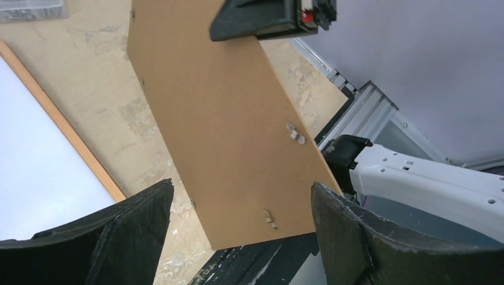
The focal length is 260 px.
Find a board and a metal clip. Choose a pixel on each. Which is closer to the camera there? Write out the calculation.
Board: pixel (223, 109), depth ≈ 27.0 cm
Metal clip: pixel (296, 136), depth ≈ 20.1 cm
Comparison: 20.1 < 27.0
Answer: metal clip
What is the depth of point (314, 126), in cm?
54.9
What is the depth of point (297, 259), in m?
0.451
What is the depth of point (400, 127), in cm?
60.6
